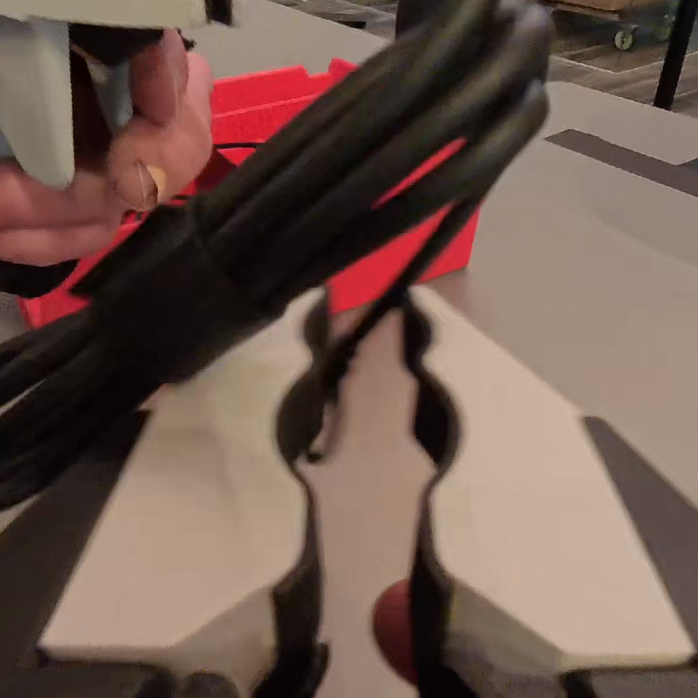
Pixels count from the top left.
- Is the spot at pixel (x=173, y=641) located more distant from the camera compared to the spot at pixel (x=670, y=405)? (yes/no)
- No
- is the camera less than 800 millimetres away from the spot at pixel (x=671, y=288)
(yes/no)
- Yes
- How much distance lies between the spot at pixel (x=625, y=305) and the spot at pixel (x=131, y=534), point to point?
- Roughly 406 millimetres
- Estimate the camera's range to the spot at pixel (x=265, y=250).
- Roughly 80 millimetres
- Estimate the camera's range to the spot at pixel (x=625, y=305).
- Roughly 419 millimetres
